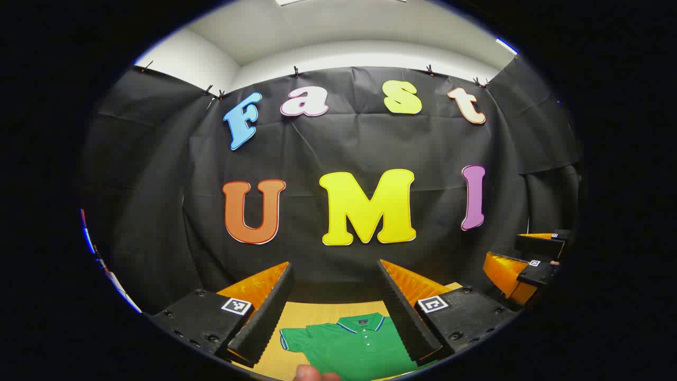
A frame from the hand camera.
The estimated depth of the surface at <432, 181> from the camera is 58 cm.
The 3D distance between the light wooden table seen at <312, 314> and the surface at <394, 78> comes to 130 cm.
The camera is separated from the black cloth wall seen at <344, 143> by 61 cm.
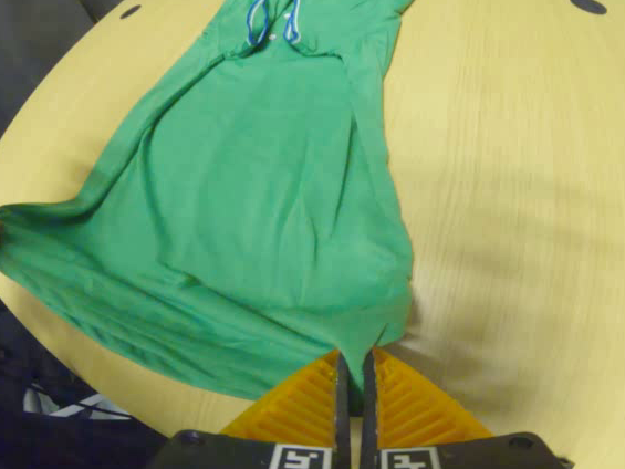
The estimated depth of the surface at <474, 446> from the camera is 7 cm.
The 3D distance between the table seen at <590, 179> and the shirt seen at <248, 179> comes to 27 cm.
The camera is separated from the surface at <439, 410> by 10 cm.
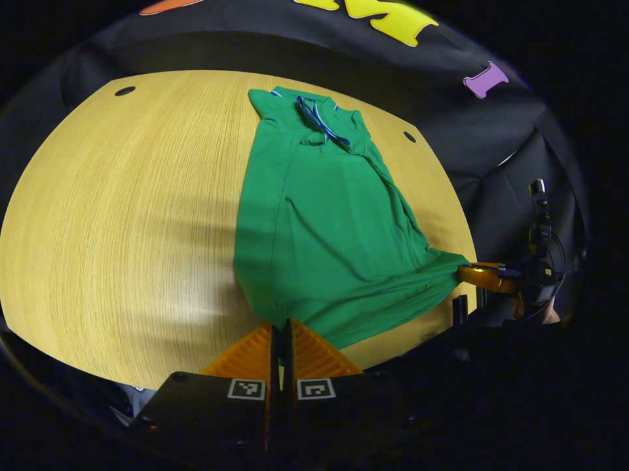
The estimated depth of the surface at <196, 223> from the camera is 23 cm.
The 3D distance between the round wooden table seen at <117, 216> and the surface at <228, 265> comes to 17 cm.
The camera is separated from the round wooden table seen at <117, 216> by 18 cm.
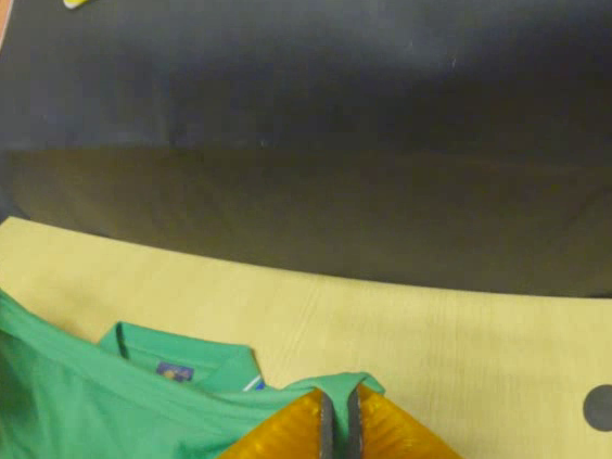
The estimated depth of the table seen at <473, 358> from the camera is 25 cm.
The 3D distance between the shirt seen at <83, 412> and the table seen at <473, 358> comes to 35 cm.
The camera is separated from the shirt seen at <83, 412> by 21 cm.
